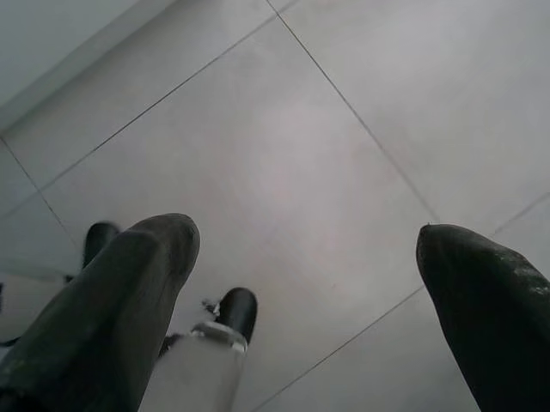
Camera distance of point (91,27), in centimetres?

61.9

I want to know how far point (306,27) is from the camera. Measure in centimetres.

64.5

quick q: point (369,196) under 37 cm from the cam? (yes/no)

no

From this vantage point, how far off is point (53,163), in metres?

0.663

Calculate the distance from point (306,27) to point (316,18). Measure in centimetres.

2.5

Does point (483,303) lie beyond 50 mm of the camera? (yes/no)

yes

